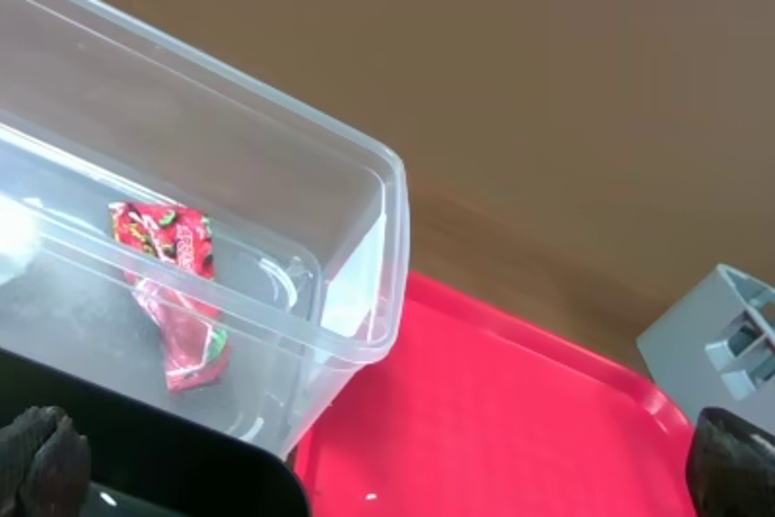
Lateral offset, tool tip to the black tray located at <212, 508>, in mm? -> Left by 68 mm.
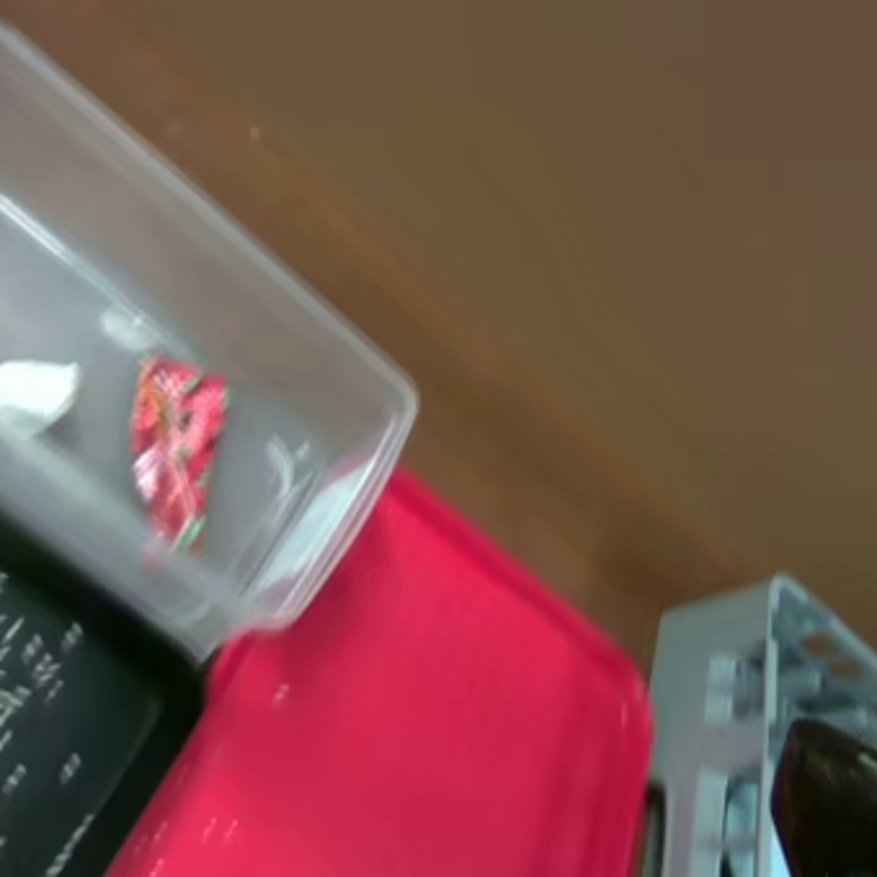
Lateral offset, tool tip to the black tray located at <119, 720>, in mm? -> Left by 125 mm.
